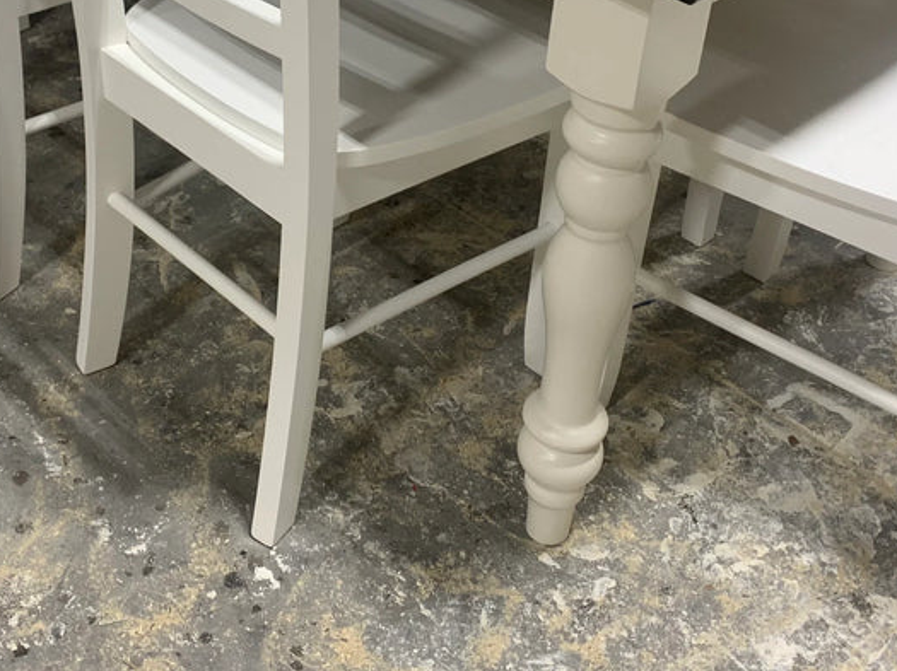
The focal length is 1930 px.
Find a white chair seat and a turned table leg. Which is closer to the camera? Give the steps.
White chair seat: pixel (376, 46), depth ≈ 208.4 cm
Turned table leg: pixel (595, 217), depth ≈ 188.1 cm
Comparison: 188.1 < 208.4
Closer: turned table leg
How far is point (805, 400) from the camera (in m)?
2.37
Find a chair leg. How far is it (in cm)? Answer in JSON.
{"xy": [294, 373], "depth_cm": 204.4}
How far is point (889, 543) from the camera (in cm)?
217.4
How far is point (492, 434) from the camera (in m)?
2.31
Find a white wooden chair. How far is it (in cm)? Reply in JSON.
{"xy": [262, 16], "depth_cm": 184.2}
